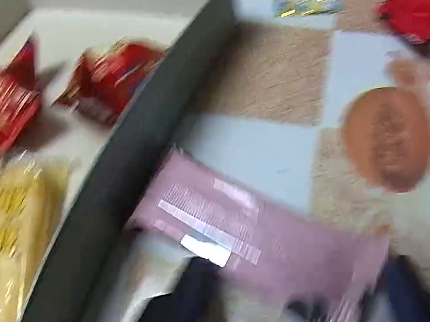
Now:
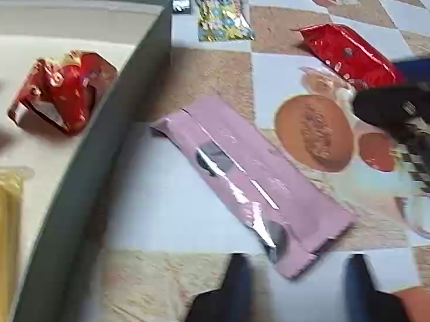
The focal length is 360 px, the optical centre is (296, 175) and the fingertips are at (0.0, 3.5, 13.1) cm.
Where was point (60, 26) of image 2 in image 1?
[126, 3]
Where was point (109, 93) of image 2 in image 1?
[140, 92]
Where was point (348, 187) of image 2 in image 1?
[412, 214]
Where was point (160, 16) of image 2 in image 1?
out of view
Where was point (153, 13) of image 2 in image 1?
out of view
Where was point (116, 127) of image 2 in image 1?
[157, 122]
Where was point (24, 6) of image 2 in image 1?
out of view
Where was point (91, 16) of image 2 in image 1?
out of view
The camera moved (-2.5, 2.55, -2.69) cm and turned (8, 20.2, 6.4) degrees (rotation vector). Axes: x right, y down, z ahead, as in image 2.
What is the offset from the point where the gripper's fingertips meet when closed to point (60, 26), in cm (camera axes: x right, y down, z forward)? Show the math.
Same point in image 1: (126, 3)
Lens distortion: too large to triangulate
Depth ≈ 17.3 cm
Right of the camera ≈ -14.5 cm
Down from the camera ≈ -9.2 cm
From the fingertips = (right, down, depth) - fingertips = (-14.5, -9.2, 17.3) - (0.0, 3.5, 13.1) = (-14.5, -12.7, 4.2) cm
Between the fingers? no
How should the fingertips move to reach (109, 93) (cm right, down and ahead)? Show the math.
Same point in image 1: (140, 92)
Lens distortion: large, but it mostly cancels out here
Corrected for the turn = (140, 92) rotated by (-8, -20.2, -6.4) degrees = (-49, 159)
Parallax in x = -49 - 109 = -158 px
Pixels from centre = -49 - 296 = -345 px
Depth = (focal length · move right - pixels from centre · move ahead) / parallax = (360 · (-2.5) - (-345) · (-2.69)) / (-158) = (-900 - 928.05) / (-158) = -1828.05 / (-158) = 11.6 cm
Right of the camera ≈ -6.8 cm
Down from the camera ≈ -3.0 cm
From the fingertips = (right, down, depth) - fingertips = (-6.8, -3.0, 11.6) - (0.0, 3.5, 13.1) = (-6.8, -6.5, -1.5) cm
Between the fingers? no
